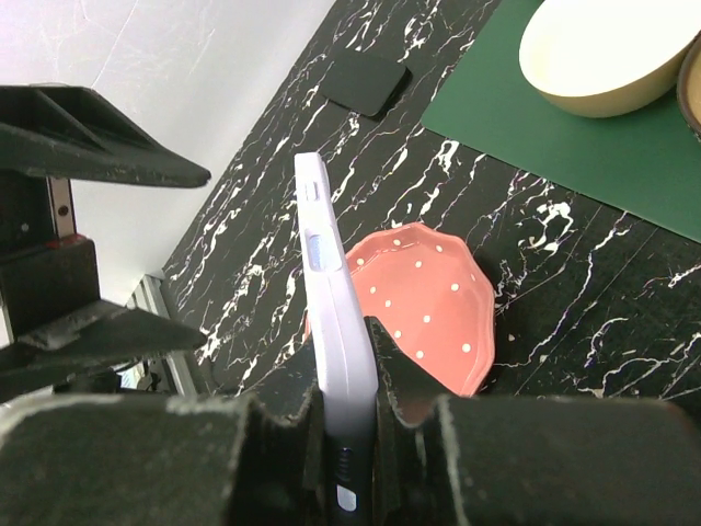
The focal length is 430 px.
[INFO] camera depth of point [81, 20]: 56.2 cm.
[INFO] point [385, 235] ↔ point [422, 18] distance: 29.7 cm.
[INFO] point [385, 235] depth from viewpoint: 39.9 cm.
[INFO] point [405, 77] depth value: 49.0 cm.
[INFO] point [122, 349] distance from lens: 21.4 cm.
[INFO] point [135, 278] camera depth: 78.7 cm.
